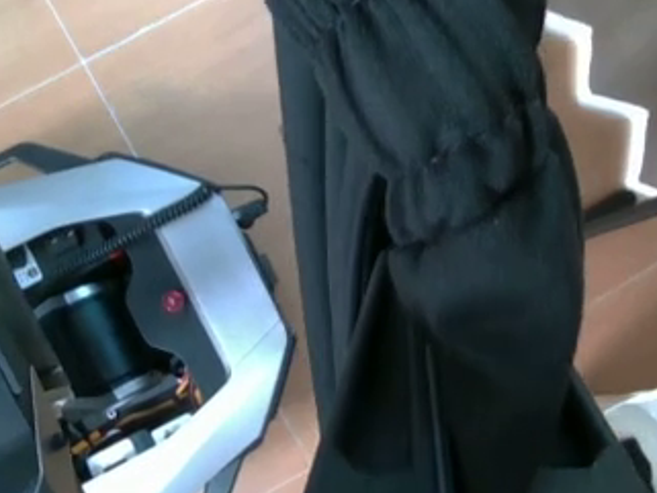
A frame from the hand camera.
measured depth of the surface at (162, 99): 1.22 m.
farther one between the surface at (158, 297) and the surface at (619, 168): The surface at (619, 168).
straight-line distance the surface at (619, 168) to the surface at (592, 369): 0.38 m.
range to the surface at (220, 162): 1.21 m.
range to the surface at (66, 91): 1.22 m.
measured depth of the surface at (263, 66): 1.22 m.
